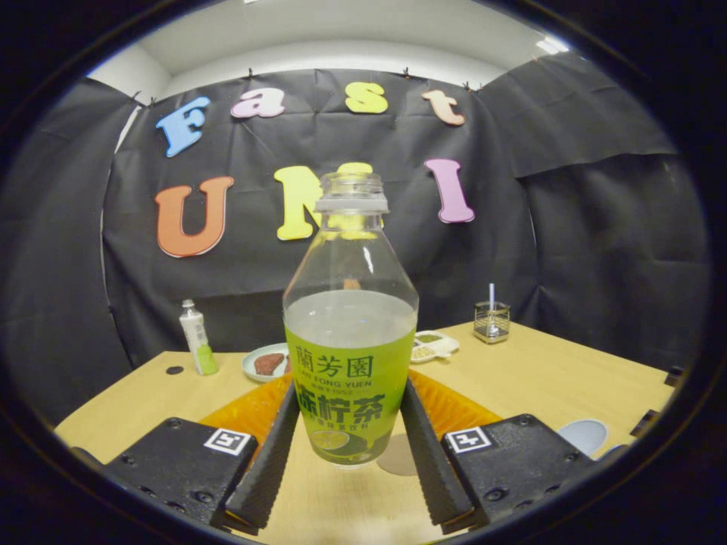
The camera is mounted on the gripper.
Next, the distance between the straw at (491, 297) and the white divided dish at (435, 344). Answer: 22.3 centimetres.
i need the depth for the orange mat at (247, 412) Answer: 8.3 centimetres.
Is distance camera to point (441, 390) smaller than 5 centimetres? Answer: No.
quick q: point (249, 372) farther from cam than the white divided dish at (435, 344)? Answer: No.
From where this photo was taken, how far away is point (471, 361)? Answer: 47.7 centimetres.
